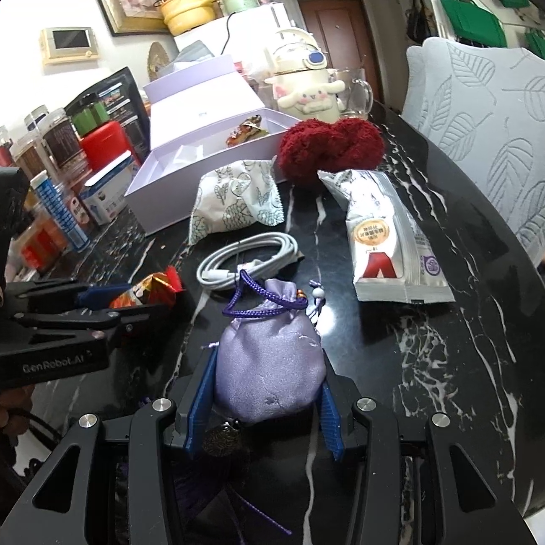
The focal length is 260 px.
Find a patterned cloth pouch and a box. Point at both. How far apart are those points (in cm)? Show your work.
Patterned cloth pouch: pixel (238, 195), depth ≈ 20.6 cm
Box: pixel (102, 195), depth ≈ 34.4 cm
Difference in the image plane ≈ 25.2 cm
Depth difference = 34.4 - 20.6 = 13.8 cm
Distance = √(difference in the image plane² + depth difference²) = √(25.2² + 13.8²) = 28.7 cm
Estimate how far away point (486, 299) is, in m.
0.121
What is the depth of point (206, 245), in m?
0.232
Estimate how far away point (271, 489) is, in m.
0.094
